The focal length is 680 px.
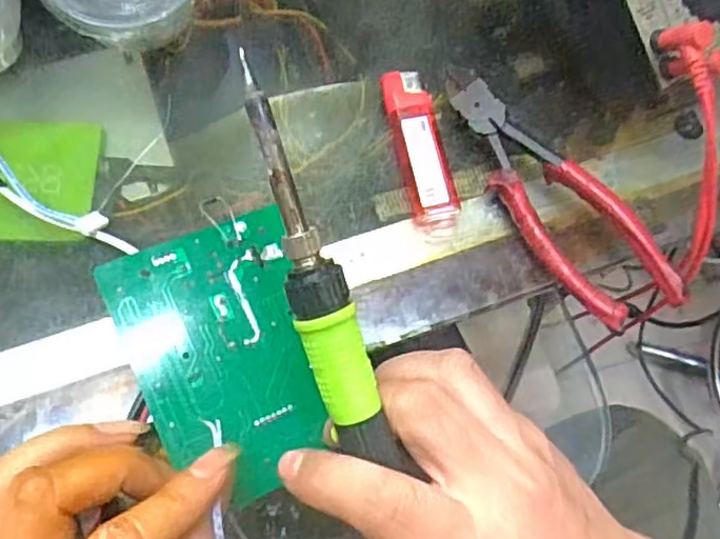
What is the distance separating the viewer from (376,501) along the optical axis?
223 mm

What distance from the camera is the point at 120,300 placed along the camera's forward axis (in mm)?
281

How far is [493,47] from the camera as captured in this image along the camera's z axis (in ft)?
1.563

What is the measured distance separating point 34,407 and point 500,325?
0.281 meters

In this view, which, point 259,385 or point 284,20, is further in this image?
point 284,20

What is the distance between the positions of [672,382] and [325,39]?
1.022m

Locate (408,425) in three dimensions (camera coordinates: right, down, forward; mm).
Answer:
(17, 56, 242)

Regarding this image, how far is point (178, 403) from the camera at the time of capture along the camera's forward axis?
10.77 inches

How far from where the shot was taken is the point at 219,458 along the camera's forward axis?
248 millimetres

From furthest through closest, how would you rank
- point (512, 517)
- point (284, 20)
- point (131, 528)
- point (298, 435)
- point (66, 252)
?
point (284, 20)
point (66, 252)
point (298, 435)
point (512, 517)
point (131, 528)

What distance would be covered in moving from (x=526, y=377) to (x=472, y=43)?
9.24 inches

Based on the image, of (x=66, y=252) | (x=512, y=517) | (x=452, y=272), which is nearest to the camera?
(x=512, y=517)

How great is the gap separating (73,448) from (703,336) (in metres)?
1.093

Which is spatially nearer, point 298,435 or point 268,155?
point 268,155

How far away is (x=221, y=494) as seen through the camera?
246 mm

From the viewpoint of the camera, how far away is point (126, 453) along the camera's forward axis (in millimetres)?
238

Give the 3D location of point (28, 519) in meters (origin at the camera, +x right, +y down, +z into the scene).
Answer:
(-0.104, 0.078, 0.213)

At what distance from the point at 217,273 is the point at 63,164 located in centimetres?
13.0

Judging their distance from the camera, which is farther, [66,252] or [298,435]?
[66,252]

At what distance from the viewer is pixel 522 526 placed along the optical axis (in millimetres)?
240

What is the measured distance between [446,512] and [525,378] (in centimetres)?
22.7

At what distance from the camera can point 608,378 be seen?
91.4cm

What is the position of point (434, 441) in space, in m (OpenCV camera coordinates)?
(0.026, 0.061, 0.240)
